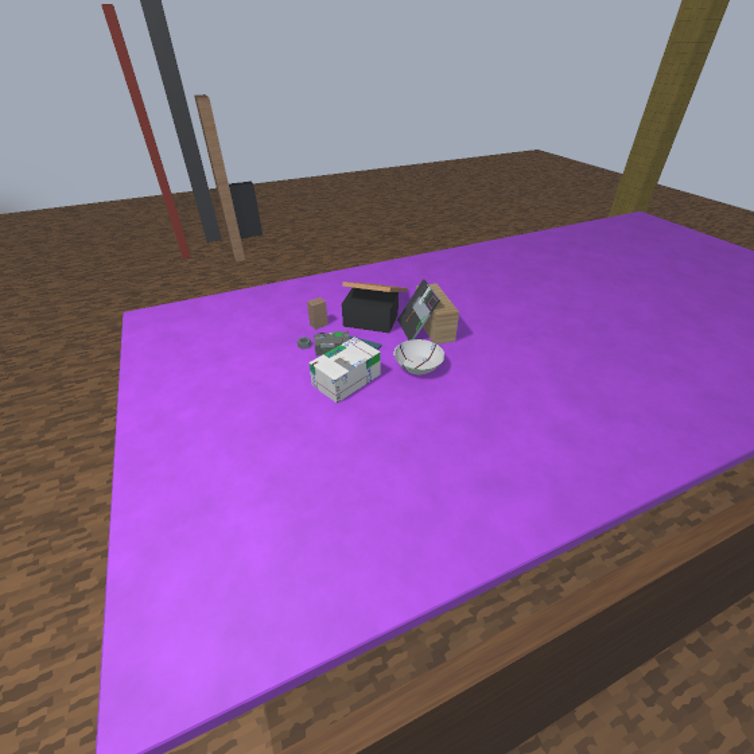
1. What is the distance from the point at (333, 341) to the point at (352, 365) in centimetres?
12.5
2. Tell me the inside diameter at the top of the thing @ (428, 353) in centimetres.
9.5
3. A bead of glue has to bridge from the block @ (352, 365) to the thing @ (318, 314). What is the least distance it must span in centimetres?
14.4
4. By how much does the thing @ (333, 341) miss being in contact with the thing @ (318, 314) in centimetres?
6.0
